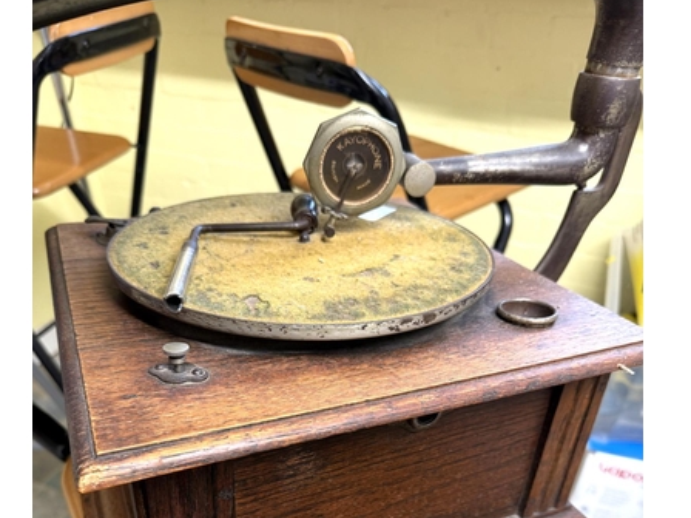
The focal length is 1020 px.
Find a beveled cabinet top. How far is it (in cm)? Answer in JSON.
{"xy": [293, 372], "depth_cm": 61.7}
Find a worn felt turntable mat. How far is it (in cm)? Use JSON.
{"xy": [303, 273], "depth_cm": 67.0}
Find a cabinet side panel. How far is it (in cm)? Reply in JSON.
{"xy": [380, 492], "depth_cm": 67.3}
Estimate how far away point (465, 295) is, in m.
0.656
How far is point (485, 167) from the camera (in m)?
0.723
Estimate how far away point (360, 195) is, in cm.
69.6
